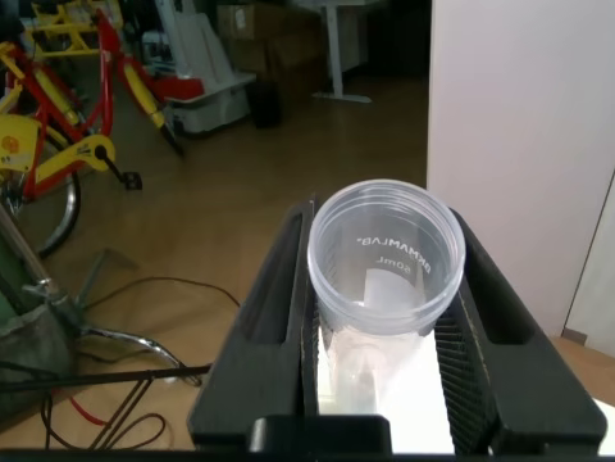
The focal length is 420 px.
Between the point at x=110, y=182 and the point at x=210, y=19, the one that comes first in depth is the point at x=110, y=182.
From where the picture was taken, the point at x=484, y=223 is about 95 centimetres away.
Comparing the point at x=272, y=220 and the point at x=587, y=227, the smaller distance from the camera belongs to the point at x=587, y=227.
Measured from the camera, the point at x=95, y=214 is 225 centimetres away.
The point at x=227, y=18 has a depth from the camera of 306 centimetres.
